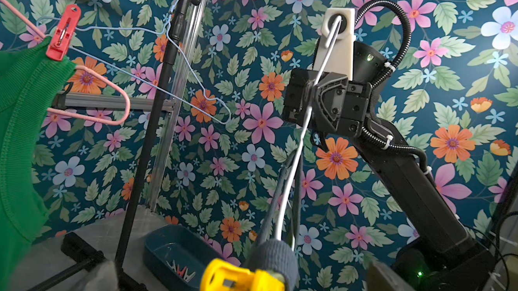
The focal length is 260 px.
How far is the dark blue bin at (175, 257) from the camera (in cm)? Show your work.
True span ≈ 17.2 cm
Opposite edges: (161, 283), (199, 237)
Apparent span = √((199 - 161)² + (283 - 237)²) = 60 px
Depth = focal length · true span / apparent span = 260 · 17.2 / 60 = 74.5 cm
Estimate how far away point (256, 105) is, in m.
0.897
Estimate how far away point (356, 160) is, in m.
0.765
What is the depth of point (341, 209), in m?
0.792
